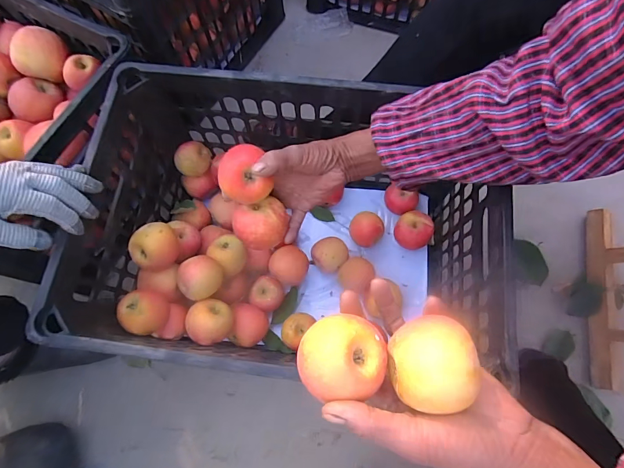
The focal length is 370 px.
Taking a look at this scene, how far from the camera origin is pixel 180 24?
579 millimetres

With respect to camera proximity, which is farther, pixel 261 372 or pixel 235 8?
pixel 235 8

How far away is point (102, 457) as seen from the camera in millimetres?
557

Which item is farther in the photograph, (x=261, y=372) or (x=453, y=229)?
(x=453, y=229)

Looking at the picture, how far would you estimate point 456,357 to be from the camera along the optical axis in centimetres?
22.8

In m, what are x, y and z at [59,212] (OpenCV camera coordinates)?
(-0.255, -0.022, 0.375)

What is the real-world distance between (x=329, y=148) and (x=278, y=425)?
446 millimetres

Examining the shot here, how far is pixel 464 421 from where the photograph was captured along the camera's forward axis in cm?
23.2

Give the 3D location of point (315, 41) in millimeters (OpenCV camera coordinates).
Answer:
(7, -401, 775)

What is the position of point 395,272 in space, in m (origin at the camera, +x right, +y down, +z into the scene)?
(0.141, 0.065, 0.623)

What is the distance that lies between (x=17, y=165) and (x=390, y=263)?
20.20 inches

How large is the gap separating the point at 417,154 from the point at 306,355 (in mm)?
236

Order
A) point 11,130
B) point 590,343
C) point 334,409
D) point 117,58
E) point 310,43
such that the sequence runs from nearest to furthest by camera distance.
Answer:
point 334,409 → point 117,58 → point 11,130 → point 590,343 → point 310,43

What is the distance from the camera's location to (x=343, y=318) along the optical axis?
0.833 feet

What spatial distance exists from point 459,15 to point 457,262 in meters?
0.294

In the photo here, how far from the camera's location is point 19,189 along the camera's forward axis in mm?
352

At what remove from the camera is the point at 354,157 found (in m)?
0.422

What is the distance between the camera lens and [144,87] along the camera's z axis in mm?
467

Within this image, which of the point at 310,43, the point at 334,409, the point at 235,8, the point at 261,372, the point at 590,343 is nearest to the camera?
the point at 334,409

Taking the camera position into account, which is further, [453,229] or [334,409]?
[453,229]

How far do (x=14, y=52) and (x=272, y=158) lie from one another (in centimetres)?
40.9

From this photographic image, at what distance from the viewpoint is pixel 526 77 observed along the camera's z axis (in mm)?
308

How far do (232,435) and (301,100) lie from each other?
51.2cm
